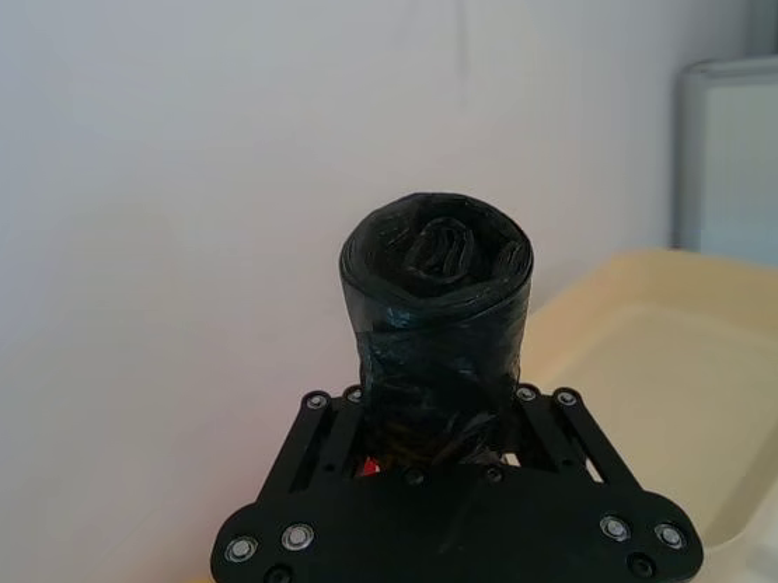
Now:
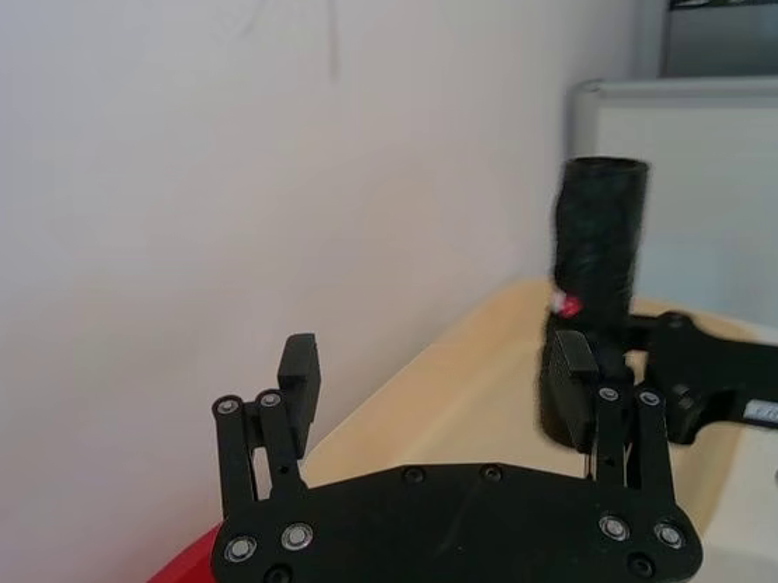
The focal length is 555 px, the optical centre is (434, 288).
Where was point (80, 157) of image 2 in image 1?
[381, 109]
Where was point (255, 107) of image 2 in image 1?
[491, 69]
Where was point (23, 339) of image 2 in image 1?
[344, 235]
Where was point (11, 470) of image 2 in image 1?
[334, 324]
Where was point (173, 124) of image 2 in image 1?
[436, 84]
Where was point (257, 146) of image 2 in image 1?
[491, 100]
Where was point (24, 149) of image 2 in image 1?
[352, 104]
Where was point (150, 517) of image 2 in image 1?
hidden
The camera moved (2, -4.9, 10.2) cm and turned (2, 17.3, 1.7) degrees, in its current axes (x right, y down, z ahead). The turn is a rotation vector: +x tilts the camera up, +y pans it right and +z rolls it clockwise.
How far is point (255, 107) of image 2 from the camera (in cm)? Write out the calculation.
Same point in image 1: (491, 69)
Lens distortion: small
Without the rotation = (491, 69) rotated by (-2, -17.3, -1.7) degrees = (316, 89)
Shift in x = 316 - 255 = 61 px
Pixels from centre = 316 - 434 = -118 px
Depth = (focal length * move right - pixels from centre * move ahead) / shift = (555 * 2 - (-118) * 10.2) / 61 = (1110 - (-1203.6)) / 61 = 2313.6 / 61 = 37.9 cm
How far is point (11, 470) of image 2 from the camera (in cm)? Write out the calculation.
Same point in image 1: (334, 324)
Lens distortion: small
Without the rotation = (334, 324) rotated by (-2, -17.3, -1.7) degrees = (146, 355)
Shift in x = 146 - 11 = 135 px
Pixels from centre = 146 - 434 = -288 px
Depth = (focal length * move right - pixels from centre * move ahead) / shift = (555 * 2 - (-288) * 10.2) / 135 = (1110 - (-2937.6)) / 135 = 4047.6 / 135 = 30.0 cm
